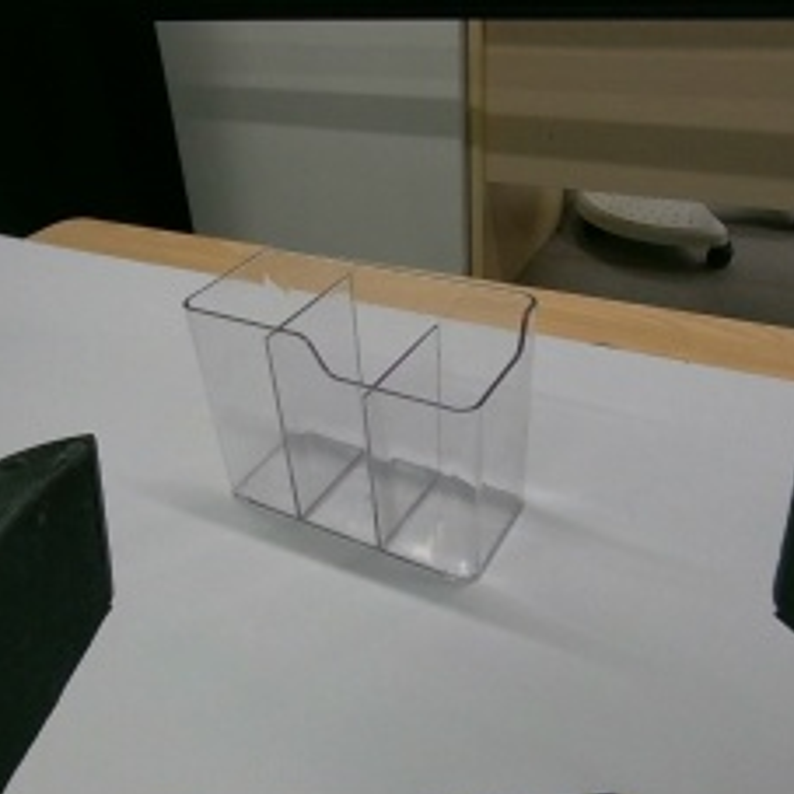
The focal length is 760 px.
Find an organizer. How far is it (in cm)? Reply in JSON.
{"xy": [393, 400], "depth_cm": 26.6}
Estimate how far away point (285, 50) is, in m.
1.56
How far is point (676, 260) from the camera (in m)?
1.86
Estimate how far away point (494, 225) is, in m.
1.66
